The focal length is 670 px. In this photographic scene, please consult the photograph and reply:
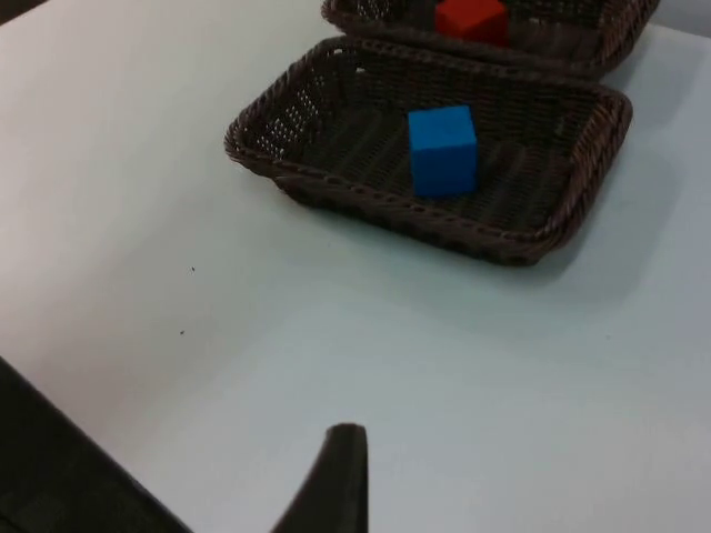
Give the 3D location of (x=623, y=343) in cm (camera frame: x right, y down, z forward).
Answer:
(18.1, 3.9, 45.8)

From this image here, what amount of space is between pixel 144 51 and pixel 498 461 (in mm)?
623

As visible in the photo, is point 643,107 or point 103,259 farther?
point 643,107

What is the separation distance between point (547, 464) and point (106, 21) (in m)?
0.746

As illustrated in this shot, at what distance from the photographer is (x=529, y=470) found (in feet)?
1.334

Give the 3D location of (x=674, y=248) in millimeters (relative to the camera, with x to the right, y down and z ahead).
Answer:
(239, -28, 509)

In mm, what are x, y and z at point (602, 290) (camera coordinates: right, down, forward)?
(179, 3, 490)

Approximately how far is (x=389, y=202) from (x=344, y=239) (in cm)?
7.1

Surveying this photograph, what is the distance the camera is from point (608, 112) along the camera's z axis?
0.528 meters

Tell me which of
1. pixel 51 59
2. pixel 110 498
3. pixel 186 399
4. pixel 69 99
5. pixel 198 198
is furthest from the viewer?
pixel 51 59

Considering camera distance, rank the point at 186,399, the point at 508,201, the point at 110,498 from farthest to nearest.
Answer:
the point at 508,201, the point at 186,399, the point at 110,498

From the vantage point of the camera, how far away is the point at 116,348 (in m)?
0.502

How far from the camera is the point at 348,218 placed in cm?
56.7

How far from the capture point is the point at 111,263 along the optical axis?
1.842ft

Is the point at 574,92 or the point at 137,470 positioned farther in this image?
the point at 574,92

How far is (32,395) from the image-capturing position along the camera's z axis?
1.581ft

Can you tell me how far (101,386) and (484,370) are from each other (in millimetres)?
267

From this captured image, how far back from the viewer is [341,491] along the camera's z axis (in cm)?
8.7

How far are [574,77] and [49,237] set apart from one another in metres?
0.466

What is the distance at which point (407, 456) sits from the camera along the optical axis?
0.420 meters

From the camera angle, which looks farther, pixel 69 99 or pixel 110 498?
pixel 69 99

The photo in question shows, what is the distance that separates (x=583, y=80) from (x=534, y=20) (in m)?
0.202

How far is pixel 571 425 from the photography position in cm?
42.3
